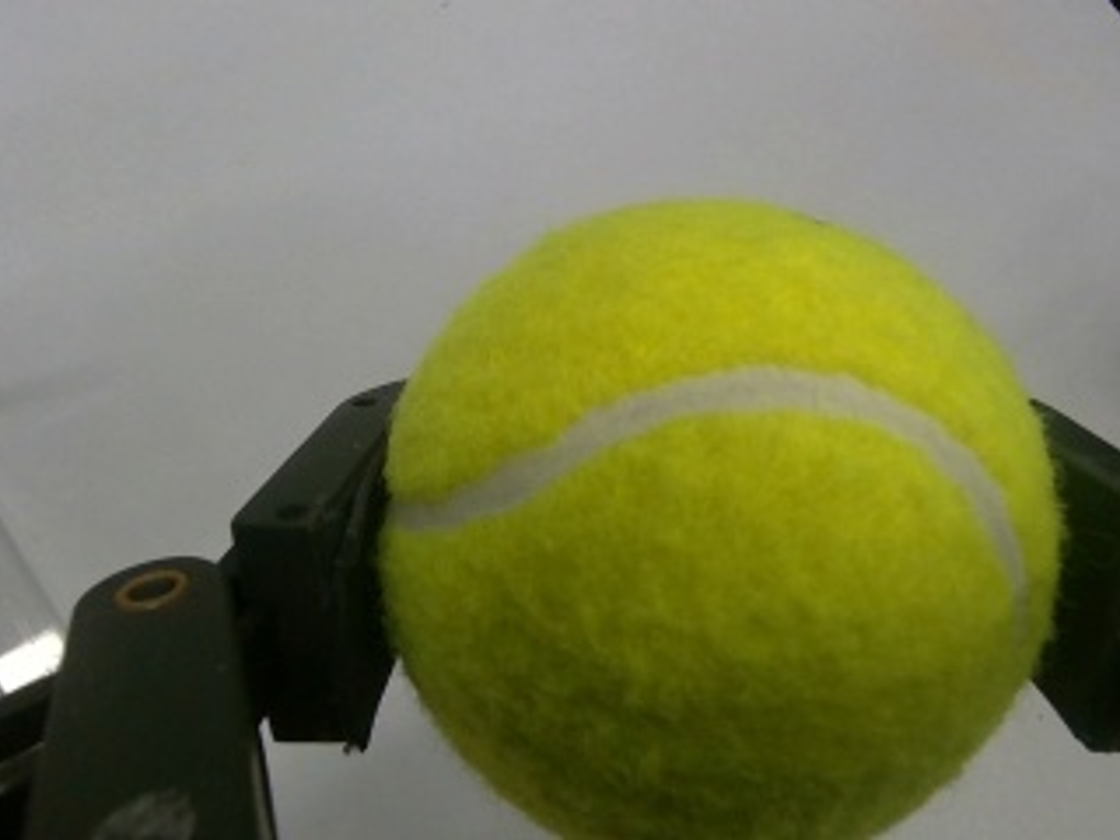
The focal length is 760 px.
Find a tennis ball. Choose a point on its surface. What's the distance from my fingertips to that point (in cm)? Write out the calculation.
Where the fingertips would meet: pixel (673, 434), depth ≈ 11.2 cm
Tennis ball: pixel (722, 544), depth ≈ 5.8 cm
Forward = object depth - fingertip depth = 5.8 - 11.2 = -5.4 cm
Right of the fingertips ≈ -0.1 cm
Down from the fingertips ≈ 0.7 cm
Total distance = √(forward² + right² + down²) = √((-5.4)² + (-0.1)² + 0.7²) = 5.4 cm
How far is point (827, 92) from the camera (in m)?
0.332
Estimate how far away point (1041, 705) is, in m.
0.265
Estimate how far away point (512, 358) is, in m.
0.065
